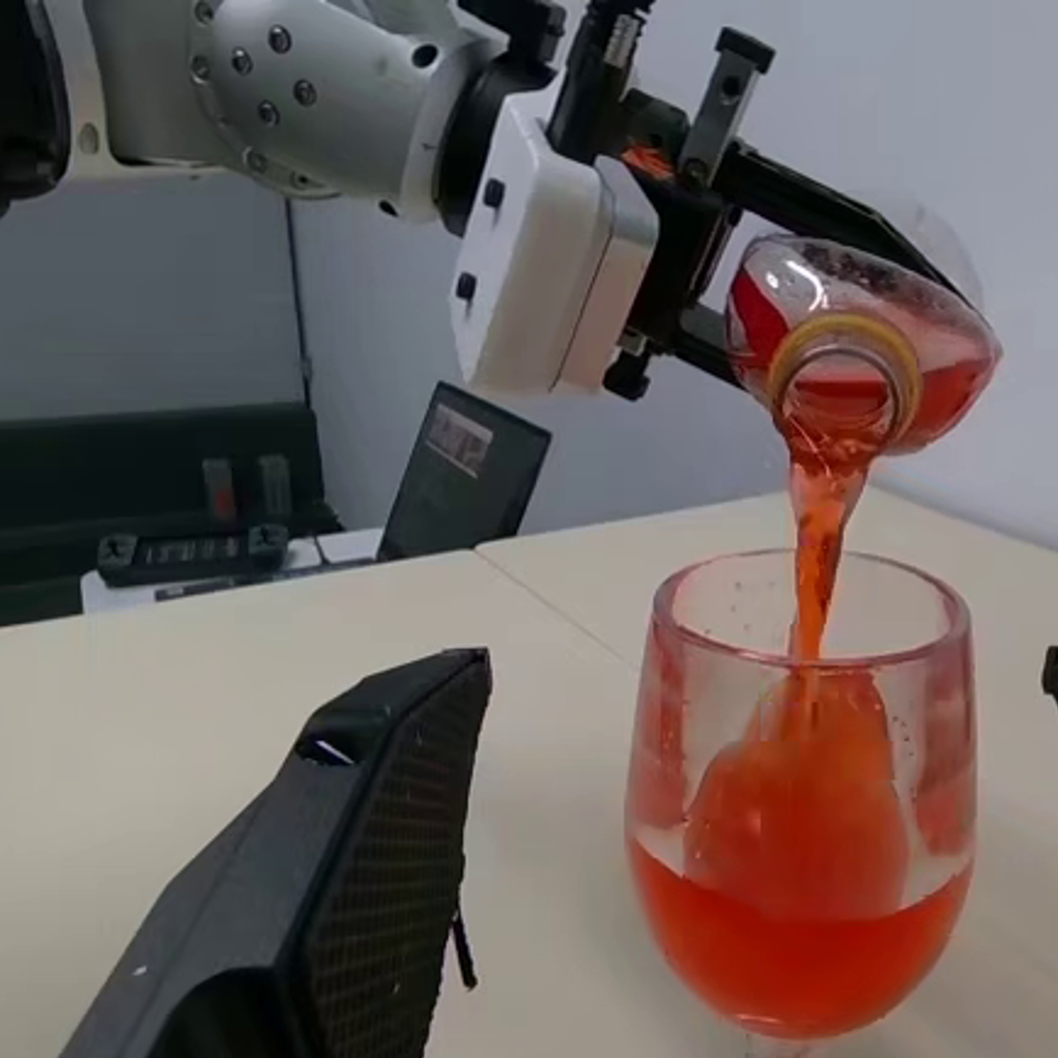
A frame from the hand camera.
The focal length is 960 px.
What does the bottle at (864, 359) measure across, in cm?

5.8 cm

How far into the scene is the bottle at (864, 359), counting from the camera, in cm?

19.4 cm

